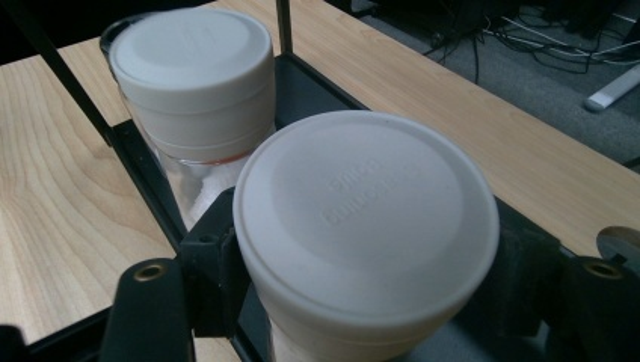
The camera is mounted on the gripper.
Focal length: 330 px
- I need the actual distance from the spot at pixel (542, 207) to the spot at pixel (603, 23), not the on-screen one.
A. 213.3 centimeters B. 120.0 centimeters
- A. 213.3 centimeters
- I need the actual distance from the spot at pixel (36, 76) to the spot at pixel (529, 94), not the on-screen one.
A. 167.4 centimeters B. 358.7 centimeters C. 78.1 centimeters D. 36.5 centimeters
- A. 167.4 centimeters
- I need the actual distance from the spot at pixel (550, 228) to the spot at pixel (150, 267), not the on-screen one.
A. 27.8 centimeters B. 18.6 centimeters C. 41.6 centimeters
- A. 27.8 centimeters
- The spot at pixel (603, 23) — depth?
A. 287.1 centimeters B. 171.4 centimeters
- B. 171.4 centimeters
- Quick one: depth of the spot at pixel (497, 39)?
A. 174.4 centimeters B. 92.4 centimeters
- A. 174.4 centimeters
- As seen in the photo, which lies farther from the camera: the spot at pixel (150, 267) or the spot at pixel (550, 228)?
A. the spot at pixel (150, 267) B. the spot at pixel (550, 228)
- B. the spot at pixel (550, 228)
